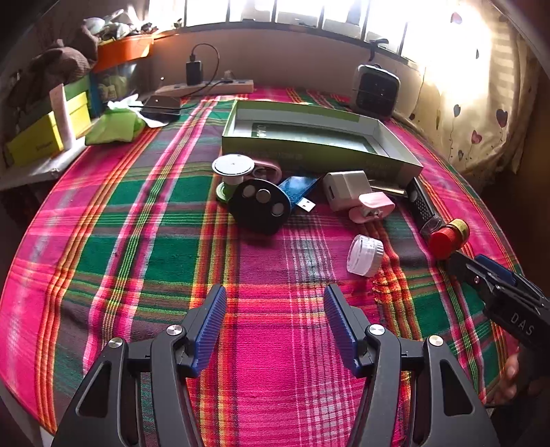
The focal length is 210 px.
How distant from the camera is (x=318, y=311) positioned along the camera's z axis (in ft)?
0.417

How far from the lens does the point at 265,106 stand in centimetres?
28.6

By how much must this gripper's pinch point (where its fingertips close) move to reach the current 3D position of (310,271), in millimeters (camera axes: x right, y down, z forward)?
(25, -9, 13)

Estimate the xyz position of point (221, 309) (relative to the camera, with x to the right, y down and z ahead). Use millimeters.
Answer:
(-27, 39, 101)

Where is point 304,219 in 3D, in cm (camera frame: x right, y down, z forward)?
(2.5, -1.2, 17.6)

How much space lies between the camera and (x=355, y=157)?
204mm

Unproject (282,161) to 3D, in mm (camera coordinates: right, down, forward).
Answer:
(8, -73, 207)

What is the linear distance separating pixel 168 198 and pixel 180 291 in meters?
0.095

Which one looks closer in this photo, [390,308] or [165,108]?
[390,308]

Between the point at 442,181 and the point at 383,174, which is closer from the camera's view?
the point at 383,174

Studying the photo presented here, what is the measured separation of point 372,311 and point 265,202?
0.111m

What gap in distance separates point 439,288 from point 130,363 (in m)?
0.219

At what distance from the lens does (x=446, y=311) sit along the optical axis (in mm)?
128

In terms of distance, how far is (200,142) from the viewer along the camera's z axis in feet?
0.815

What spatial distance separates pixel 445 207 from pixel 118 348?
1.166 feet

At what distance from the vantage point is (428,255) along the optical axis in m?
0.163

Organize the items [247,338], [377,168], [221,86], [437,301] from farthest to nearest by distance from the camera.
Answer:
[221,86]
[377,168]
[437,301]
[247,338]

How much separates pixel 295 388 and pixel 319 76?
72.5cm

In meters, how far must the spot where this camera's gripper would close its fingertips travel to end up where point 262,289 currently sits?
0.008

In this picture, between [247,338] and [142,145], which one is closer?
[247,338]

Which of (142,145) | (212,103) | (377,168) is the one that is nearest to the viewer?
(377,168)

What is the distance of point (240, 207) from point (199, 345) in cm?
10.9

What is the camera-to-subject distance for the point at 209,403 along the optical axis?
0.083 meters

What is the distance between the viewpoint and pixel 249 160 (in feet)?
0.560

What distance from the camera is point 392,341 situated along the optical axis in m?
0.064

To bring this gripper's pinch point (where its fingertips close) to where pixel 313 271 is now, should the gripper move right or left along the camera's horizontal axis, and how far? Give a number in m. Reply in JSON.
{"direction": "right", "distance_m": 0.027}

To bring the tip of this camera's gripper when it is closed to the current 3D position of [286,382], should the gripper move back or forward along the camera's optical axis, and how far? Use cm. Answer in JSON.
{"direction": "back", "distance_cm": 3.4}
